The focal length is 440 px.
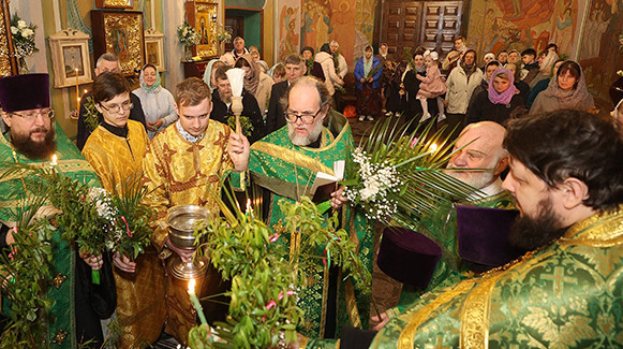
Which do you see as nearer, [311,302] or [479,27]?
[311,302]

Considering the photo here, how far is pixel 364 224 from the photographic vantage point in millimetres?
3065

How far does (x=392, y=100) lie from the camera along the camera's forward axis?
14.0 metres

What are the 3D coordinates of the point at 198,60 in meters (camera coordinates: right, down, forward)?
(-2.96, -2.97, 11.21)

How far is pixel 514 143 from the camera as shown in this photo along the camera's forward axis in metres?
1.65

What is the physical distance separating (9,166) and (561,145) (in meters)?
2.80

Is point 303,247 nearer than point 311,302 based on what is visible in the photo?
Yes

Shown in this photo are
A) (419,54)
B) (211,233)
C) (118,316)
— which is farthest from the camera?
(419,54)

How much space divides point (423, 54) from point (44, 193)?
12.1 meters

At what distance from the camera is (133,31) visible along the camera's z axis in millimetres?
8817

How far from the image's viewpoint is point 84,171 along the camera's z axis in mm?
2893

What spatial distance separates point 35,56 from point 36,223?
253 inches

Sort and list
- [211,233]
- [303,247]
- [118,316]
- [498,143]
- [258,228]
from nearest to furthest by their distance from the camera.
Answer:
1. [258,228]
2. [211,233]
3. [303,247]
4. [498,143]
5. [118,316]

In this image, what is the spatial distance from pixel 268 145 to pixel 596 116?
217cm

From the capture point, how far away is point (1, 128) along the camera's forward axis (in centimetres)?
266

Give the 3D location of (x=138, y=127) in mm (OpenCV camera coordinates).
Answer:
(-1592, -434, 3884)

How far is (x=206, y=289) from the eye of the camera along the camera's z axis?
10.8ft

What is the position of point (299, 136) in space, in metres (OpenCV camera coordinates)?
(-0.10, -0.28, 3.27)

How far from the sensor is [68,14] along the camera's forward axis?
7382 mm

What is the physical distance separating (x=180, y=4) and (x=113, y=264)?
30.8 feet

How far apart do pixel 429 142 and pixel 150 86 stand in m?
4.75

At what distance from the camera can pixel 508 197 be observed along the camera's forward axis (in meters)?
2.61

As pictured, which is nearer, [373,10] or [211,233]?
[211,233]
